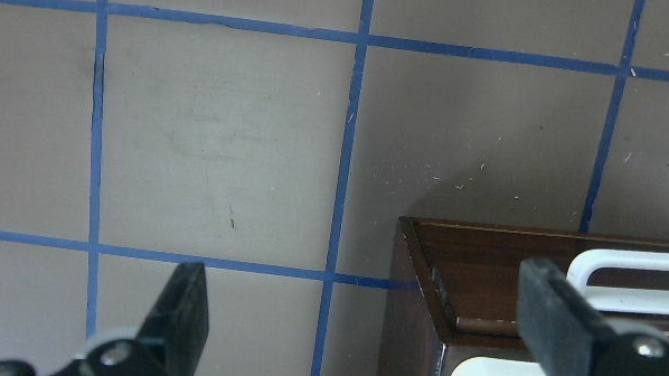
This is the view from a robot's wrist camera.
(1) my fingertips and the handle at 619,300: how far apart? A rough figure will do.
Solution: 27 cm
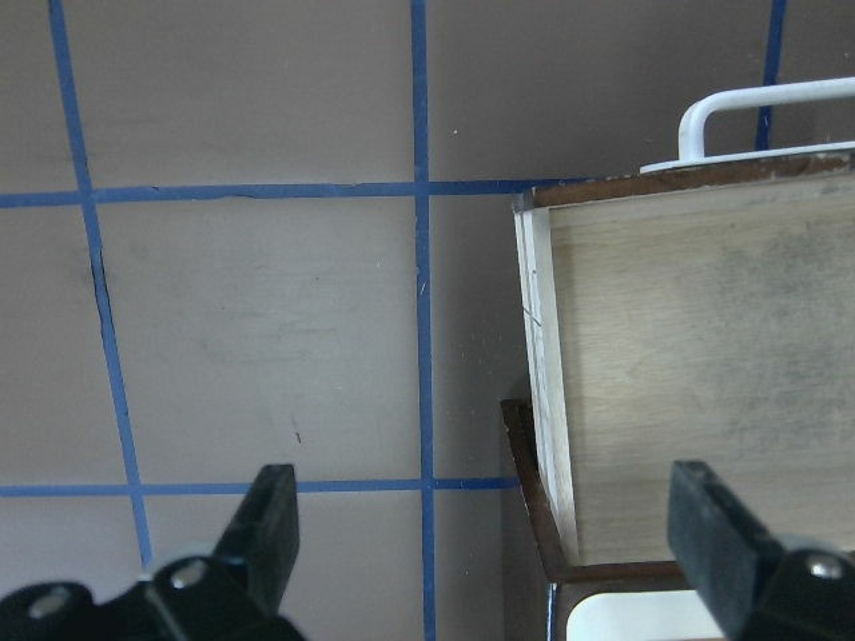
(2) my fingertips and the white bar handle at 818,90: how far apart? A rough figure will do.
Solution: 26 cm
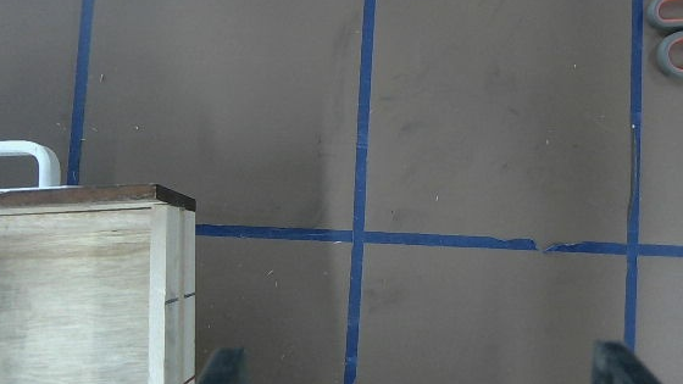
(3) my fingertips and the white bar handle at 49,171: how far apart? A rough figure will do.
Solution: 29 cm
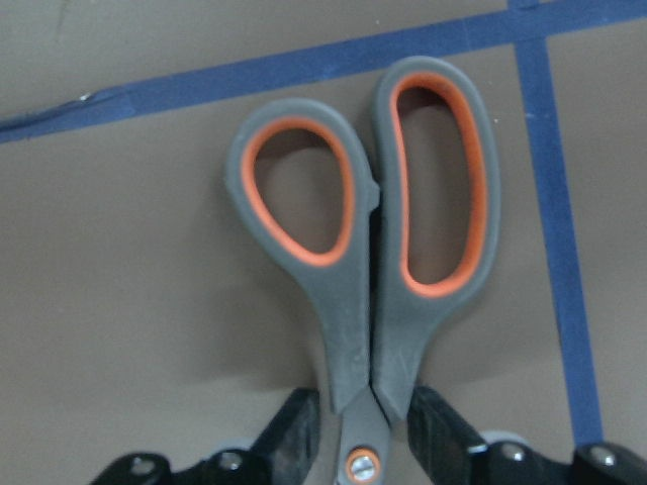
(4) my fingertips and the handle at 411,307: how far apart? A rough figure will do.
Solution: 5 cm
